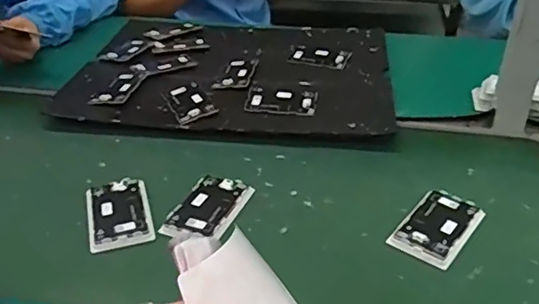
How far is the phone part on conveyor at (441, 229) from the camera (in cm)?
58.7
